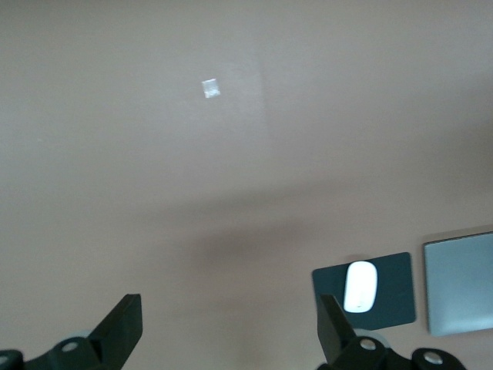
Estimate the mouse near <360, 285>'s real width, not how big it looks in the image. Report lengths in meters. 0.064
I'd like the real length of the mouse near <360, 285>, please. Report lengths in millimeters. 108
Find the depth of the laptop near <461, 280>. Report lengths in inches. 24.1
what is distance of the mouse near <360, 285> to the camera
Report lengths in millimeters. 594
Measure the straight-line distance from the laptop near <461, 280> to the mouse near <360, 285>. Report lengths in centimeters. 22.0
